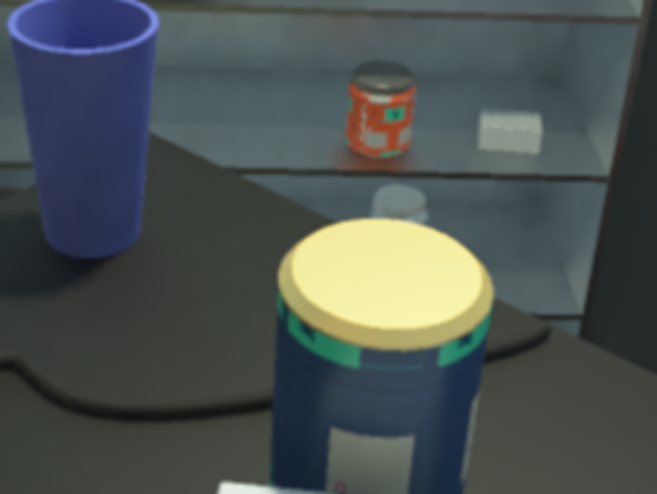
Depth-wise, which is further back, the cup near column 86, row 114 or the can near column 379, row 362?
The cup.

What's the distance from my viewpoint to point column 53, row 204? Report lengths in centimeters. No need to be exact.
58 centimeters.

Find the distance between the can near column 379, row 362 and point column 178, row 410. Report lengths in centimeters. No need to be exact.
16 centimeters.

